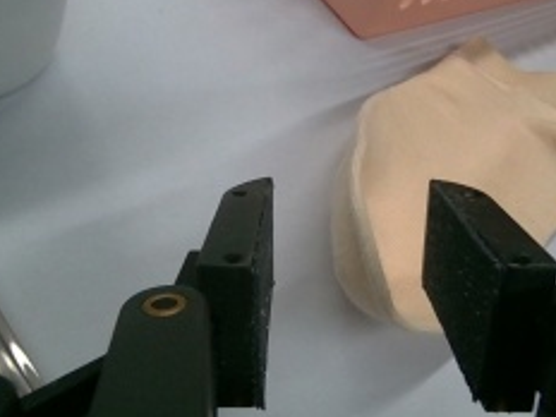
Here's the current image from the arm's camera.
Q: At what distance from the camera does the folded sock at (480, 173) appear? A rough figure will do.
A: 0.19 m
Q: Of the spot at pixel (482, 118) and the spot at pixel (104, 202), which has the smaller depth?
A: The spot at pixel (104, 202)
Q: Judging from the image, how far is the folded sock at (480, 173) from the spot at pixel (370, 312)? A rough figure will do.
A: 0.08 m
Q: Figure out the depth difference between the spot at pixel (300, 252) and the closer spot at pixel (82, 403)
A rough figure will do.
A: 0.08 m
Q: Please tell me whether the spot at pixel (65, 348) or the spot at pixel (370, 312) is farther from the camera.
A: The spot at pixel (370, 312)
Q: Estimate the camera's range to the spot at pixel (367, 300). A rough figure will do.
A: 0.14 m
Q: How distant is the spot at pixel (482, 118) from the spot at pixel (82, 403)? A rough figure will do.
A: 0.19 m
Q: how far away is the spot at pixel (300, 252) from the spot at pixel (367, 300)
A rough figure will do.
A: 0.02 m
